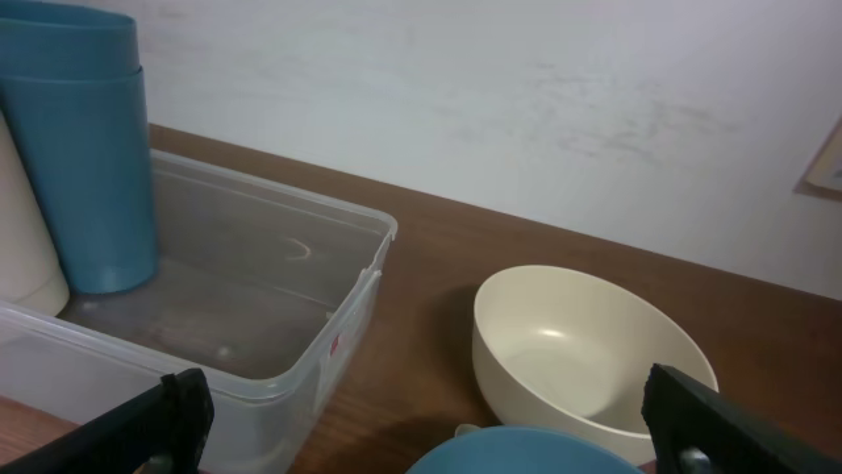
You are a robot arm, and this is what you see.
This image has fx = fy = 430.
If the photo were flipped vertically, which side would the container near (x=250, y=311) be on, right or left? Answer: left
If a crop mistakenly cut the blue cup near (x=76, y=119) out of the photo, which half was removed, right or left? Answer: left
